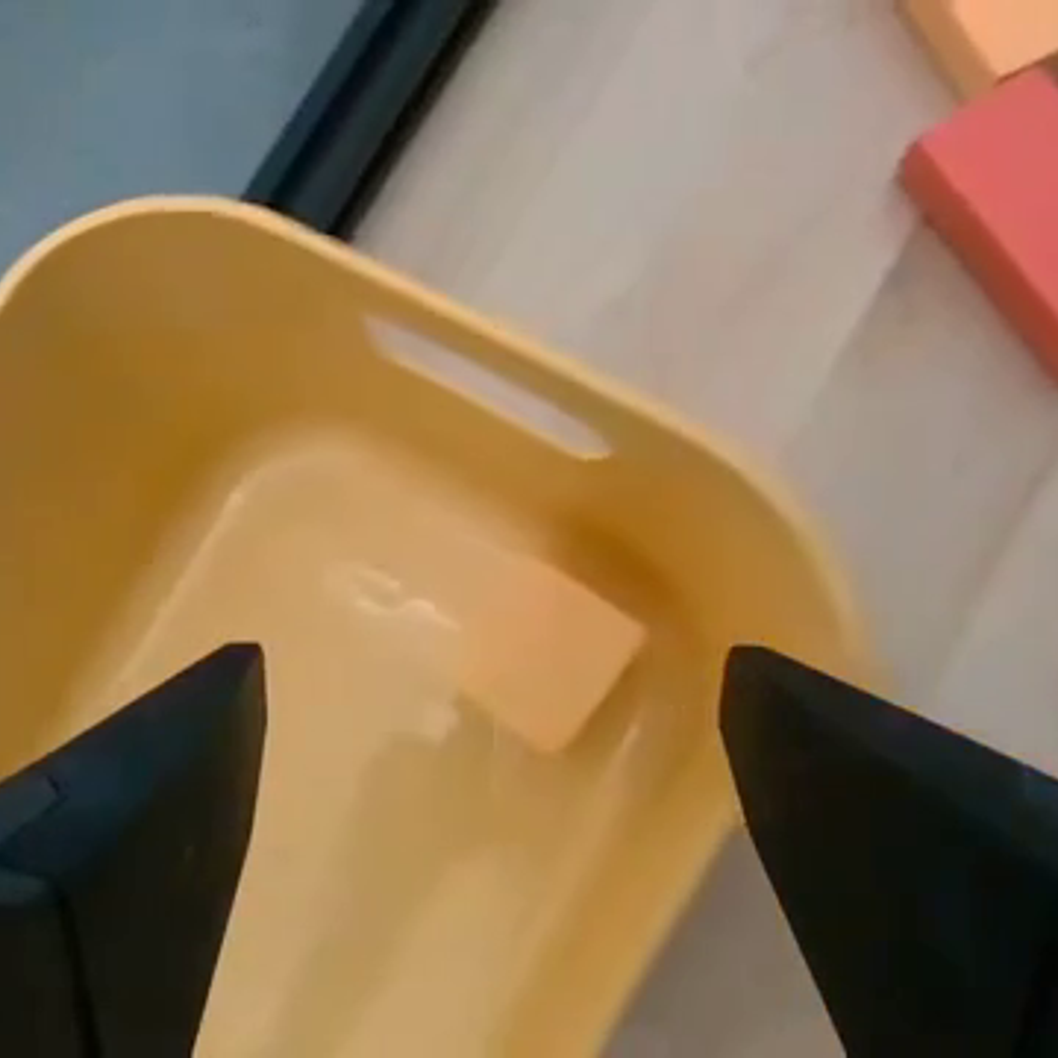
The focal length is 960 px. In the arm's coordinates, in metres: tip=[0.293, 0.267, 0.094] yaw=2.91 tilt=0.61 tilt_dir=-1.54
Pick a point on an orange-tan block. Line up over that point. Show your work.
Orange-tan block: at (548, 645)
Spot straight below the gripper: (528, 728)
Offset right in the image ≈ 0.004 m
Offset up in the image ≈ 0.015 m
Image right, in the arm's axes = (cos(yaw), sin(yaw)) = (cos(2.91), sin(2.91)) = (-0.973, 0.230)
Image up, in the arm's axes = (-sin(yaw), cos(yaw)) = (-0.230, -0.973)
Move = offset right × image right + offset up × image up = 0.004 × (-0.973, 0.230) + 0.015 × (-0.230, -0.973) = (-0.007, -0.014) m
Target = tip + move = (0.293, 0.267) + (-0.007, -0.014) = (0.286, 0.253) m
Length of the move = √((-0.007)² + (-0.014)²) = 0.016 m
Lined up before moving (within 0.02 m)? 0.016 < 0.02, so yes
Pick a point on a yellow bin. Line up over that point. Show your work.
Yellow bin: at (195, 471)
Spot straight below the gripper: (528, 728)
Offset right in the image ≈ -0.072 m
Offset up in the image ≈ 0.057 m
Image right, in the arm's axes = (cos(yaw), sin(yaw)) = (cos(2.91), sin(2.91)) = (-0.973, 0.230)
Image up, in the arm's axes = (-sin(yaw), cos(yaw)) = (-0.230, -0.973)
Move = offset right × image right + offset up × image up = -0.072 × (-0.973, 0.230) + 0.057 × (-0.230, -0.973) = (0.057, -0.072) m
Target = tip + move = (0.293, 0.267) + (0.057, -0.072) = (0.350, 0.195) m
Length of the move = √(0.057² + (-0.072)²) = 0.092 m
Lined up before moving (within 0.02 m)? 0.092 ≥ 0.02, so no
